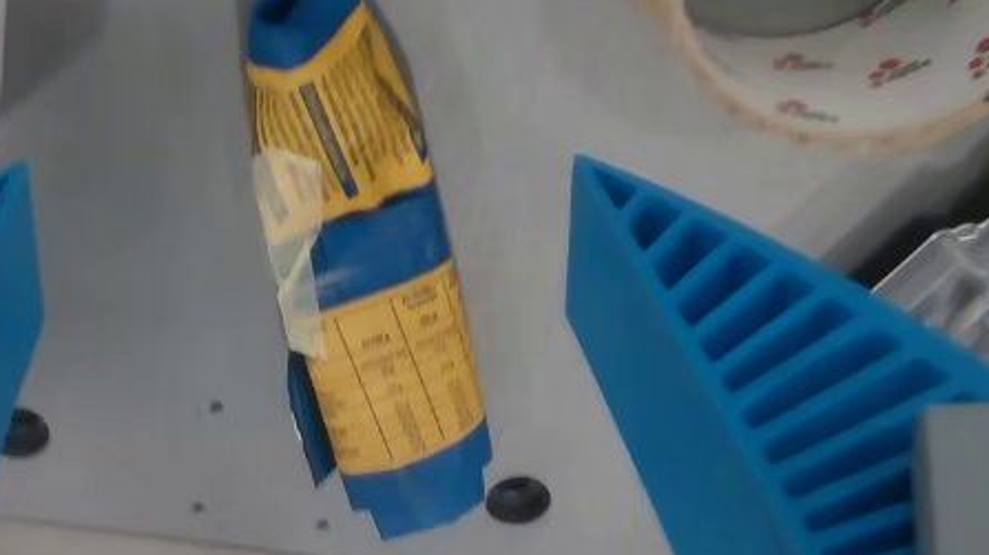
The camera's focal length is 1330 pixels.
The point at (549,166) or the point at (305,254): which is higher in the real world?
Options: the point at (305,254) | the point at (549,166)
the point at (305,254)

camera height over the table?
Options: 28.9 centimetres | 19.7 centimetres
28.9 centimetres

